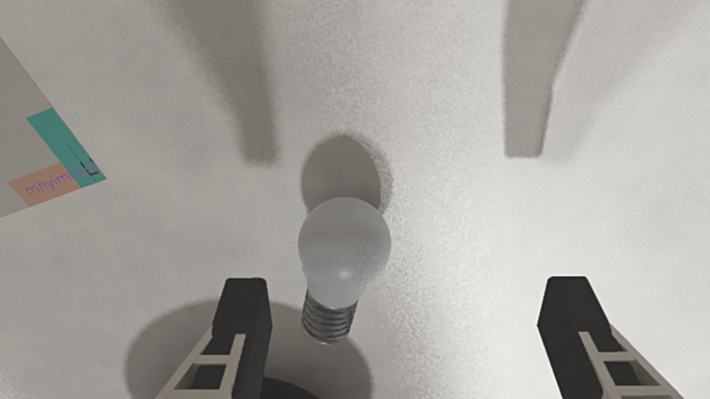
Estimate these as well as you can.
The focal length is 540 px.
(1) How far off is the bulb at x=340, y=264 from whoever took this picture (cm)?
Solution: ~14.7 cm
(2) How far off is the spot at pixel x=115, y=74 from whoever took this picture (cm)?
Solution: ~14.7 cm
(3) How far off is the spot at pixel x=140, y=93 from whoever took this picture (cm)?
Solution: ~15.0 cm
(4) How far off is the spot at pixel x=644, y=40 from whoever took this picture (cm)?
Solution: ~14.4 cm
